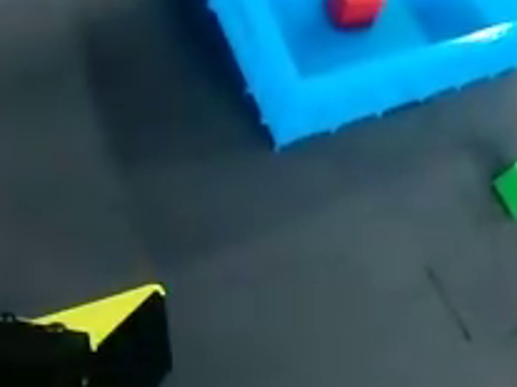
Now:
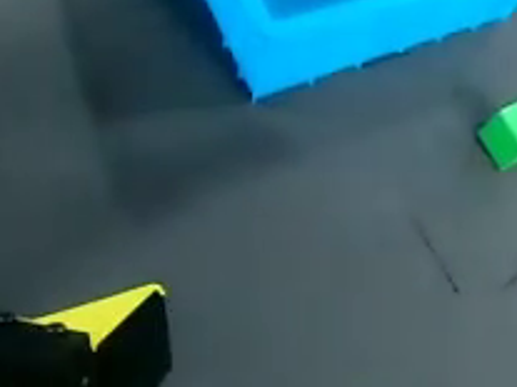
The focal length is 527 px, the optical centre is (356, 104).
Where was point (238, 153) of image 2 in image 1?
[258, 200]
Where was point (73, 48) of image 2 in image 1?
[94, 87]
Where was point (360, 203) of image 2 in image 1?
[378, 253]
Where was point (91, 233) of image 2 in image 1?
[111, 275]
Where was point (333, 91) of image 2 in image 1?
[353, 139]
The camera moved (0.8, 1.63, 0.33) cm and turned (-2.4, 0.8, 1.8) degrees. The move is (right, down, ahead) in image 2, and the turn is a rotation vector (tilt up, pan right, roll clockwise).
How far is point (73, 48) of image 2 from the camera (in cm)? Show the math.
Same point in image 1: (94, 87)
Lens distortion: too large to triangulate
Estimated depth ≈ 28.3 cm
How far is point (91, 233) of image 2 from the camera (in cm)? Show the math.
Same point in image 1: (111, 275)
Lens distortion: too large to triangulate
Estimated depth ≈ 23.5 cm
